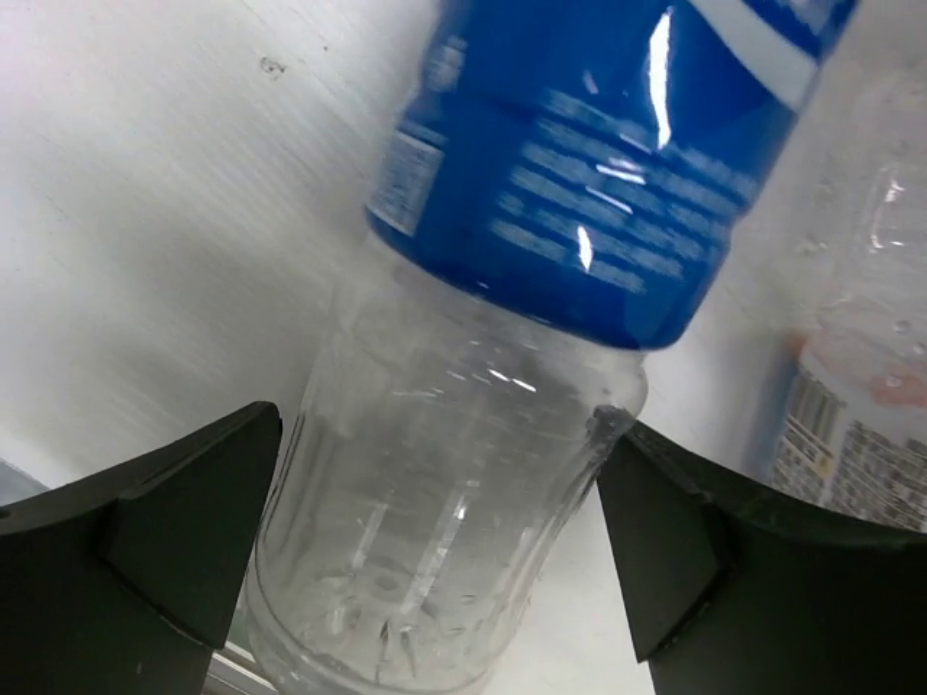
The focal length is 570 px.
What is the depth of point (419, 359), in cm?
14.1
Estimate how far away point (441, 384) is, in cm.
14.1
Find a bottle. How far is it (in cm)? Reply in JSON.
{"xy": [568, 177], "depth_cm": 11.2}
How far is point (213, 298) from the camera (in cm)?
14.3
